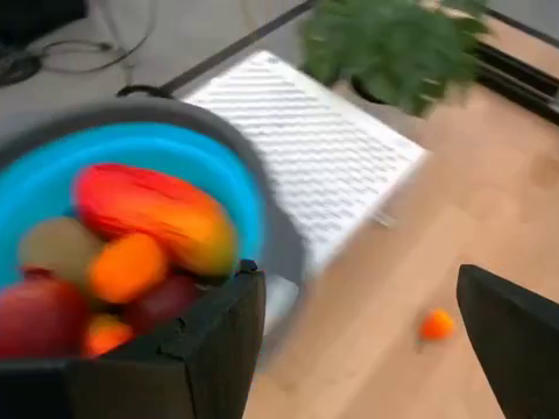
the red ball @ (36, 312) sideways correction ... 15.6 centimeters left.
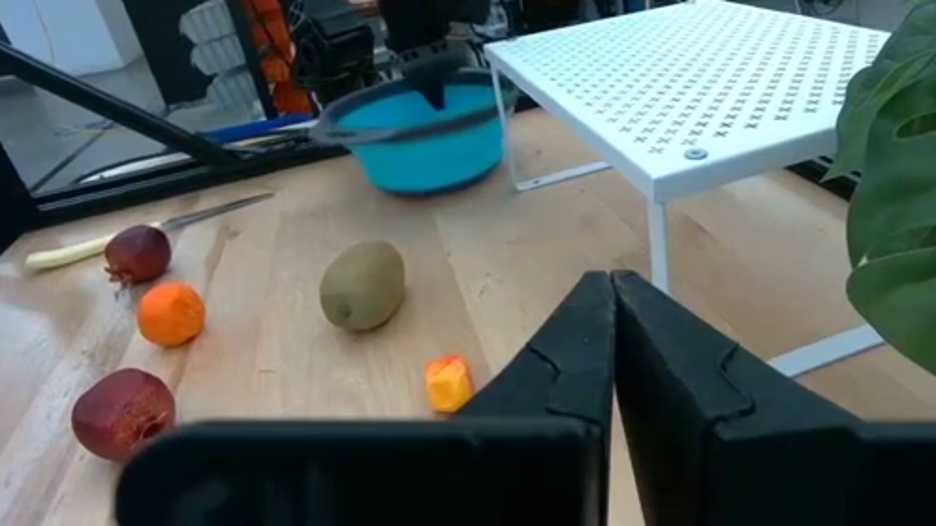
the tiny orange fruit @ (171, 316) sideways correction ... 26.8 centimeters left.
